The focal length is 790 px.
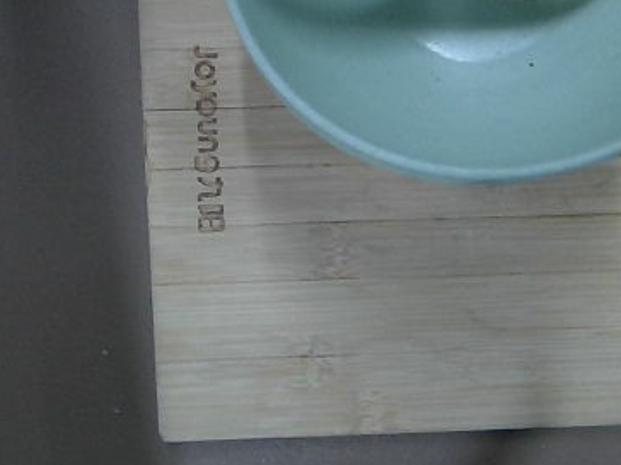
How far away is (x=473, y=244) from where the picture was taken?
1.015 feet

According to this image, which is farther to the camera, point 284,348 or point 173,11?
point 284,348

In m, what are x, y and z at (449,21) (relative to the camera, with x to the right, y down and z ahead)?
(0.042, -0.064, 0.237)

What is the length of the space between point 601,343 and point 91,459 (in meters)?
0.21

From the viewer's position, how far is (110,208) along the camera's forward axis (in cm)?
31.3

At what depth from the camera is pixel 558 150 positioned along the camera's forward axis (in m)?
0.20

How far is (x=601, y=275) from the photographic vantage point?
1.034 feet

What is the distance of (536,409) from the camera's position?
0.32 meters

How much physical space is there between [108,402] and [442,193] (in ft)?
0.53

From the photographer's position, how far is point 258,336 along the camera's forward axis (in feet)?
1.02

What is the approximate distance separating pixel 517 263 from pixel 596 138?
0.411 ft

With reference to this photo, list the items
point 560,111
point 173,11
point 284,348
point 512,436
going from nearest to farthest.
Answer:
point 560,111 < point 173,11 < point 284,348 < point 512,436

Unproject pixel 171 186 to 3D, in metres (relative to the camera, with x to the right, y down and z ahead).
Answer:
(-0.053, -0.017, 0.297)

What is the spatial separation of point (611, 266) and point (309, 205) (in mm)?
120

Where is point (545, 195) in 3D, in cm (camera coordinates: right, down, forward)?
(9.0, -1.5, 30.8)

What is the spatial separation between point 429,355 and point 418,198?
62mm

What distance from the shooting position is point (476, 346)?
0.32m

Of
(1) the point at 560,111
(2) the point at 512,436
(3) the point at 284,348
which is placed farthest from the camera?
(2) the point at 512,436

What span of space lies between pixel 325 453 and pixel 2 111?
192 mm

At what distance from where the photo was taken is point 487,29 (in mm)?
236

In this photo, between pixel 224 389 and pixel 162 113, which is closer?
pixel 162 113

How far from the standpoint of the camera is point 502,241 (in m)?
0.31

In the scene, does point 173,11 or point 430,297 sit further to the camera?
point 430,297
